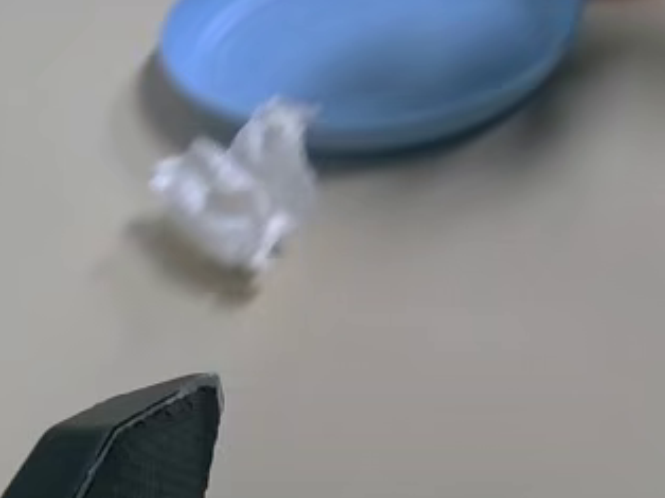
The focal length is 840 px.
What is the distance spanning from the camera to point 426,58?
0.390m

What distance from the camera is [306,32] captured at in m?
0.426

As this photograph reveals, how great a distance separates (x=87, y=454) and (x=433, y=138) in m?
0.287

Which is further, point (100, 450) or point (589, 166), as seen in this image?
point (589, 166)

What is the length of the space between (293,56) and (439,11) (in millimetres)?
77

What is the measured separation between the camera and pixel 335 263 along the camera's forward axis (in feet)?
0.987

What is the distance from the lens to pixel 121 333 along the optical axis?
0.294 m

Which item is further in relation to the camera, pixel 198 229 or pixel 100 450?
pixel 198 229

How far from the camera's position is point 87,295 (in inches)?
12.29

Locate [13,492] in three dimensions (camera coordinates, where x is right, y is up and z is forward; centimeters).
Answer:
(-2.6, -2.0, 7.0)

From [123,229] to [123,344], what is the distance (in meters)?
0.062

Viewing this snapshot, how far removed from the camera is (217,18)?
0.448 metres

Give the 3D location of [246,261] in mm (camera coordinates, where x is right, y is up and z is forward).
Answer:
(-30, -5, 306)

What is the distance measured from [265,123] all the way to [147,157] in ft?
0.256

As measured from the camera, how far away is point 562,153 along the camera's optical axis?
0.326m

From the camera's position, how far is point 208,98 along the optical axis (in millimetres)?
366

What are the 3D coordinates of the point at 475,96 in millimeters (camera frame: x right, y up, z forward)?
(58, 61, 336)

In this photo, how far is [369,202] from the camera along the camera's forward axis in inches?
12.73

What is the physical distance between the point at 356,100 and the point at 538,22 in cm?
9.6

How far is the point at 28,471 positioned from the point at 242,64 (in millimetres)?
354
